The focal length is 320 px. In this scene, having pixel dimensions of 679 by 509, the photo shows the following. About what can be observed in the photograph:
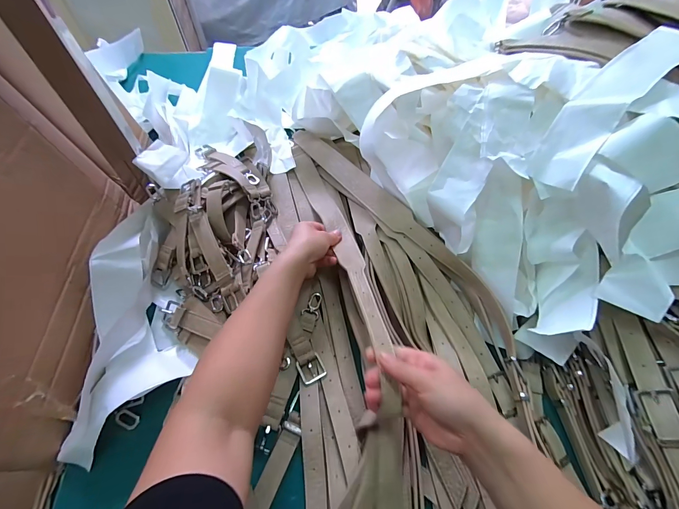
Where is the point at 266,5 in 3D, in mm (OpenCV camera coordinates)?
(-477, -1635, 2124)

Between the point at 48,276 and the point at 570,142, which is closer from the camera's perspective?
the point at 570,142

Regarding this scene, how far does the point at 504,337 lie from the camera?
427 mm

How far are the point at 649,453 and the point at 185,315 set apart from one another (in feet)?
1.869

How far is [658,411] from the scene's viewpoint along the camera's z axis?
0.336 metres

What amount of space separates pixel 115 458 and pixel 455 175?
0.548 meters

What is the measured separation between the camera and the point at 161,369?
16.66 inches

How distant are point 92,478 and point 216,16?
7.963 feet

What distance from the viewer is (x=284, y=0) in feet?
6.551

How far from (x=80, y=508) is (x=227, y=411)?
0.863 feet

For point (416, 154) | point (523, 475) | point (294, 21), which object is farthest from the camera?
point (294, 21)

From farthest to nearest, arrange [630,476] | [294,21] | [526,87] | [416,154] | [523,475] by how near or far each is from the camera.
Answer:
[294,21] → [416,154] → [526,87] → [630,476] → [523,475]

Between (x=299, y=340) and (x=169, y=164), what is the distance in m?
0.345

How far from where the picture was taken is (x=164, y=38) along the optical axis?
1.754m

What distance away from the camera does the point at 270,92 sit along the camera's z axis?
69.6 cm

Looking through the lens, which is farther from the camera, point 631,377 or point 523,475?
point 631,377

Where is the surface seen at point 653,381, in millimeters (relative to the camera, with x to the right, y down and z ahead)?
(341, 138, 351)

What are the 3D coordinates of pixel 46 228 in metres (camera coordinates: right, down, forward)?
(-0.391, -0.034, 0.430)

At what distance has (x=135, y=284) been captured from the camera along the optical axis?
18.10 inches

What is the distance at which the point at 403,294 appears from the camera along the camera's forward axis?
0.464m

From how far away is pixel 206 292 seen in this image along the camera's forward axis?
0.478m

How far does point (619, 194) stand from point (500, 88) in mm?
199

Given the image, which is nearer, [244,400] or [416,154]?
[244,400]
